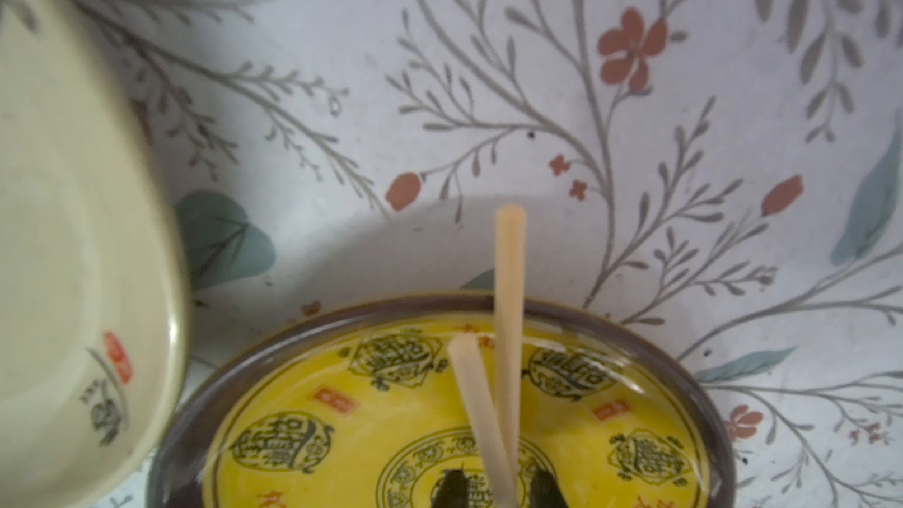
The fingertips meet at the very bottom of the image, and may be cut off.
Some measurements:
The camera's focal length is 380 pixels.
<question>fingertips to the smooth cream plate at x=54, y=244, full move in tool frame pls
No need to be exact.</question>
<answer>left: 9 centimetres / up: 6 centimetres / forward: 1 centimetre</answer>
